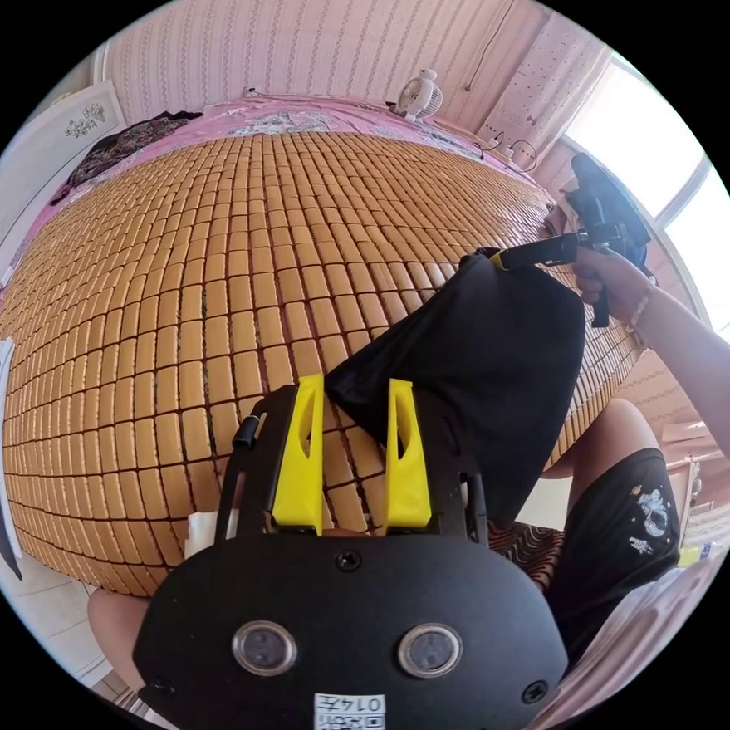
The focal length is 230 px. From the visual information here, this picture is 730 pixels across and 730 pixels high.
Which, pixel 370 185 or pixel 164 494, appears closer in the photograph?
pixel 164 494

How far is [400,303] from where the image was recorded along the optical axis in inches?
9.26

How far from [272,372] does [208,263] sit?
0.467 feet

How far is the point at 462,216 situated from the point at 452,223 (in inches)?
2.17

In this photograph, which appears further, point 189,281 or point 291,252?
point 291,252

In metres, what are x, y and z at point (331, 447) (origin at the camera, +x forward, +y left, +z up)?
(0.164, 0.024, -0.060)

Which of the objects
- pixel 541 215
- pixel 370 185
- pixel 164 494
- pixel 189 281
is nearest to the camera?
pixel 164 494

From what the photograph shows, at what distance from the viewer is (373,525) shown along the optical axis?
15.0cm

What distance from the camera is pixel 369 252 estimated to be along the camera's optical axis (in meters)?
0.26

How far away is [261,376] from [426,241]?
0.28 meters

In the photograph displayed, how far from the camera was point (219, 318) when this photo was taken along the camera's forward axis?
181 millimetres

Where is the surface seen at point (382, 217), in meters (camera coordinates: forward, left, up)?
(0.299, -0.026, 0.213)

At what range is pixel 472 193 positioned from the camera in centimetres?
42.6

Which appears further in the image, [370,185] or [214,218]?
[370,185]

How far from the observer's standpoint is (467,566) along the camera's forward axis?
0.04 metres

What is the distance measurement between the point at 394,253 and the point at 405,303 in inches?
3.03

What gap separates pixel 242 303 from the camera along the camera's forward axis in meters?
0.19

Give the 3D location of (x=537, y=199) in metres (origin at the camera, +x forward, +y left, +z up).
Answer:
(0.636, -0.684, 0.659)

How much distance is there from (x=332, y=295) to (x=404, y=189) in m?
0.31

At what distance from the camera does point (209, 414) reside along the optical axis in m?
0.15

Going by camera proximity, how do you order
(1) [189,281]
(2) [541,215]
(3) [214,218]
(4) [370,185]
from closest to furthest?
1. (1) [189,281]
2. (3) [214,218]
3. (4) [370,185]
4. (2) [541,215]

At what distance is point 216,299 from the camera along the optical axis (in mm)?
186

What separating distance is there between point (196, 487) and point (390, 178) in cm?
53.0
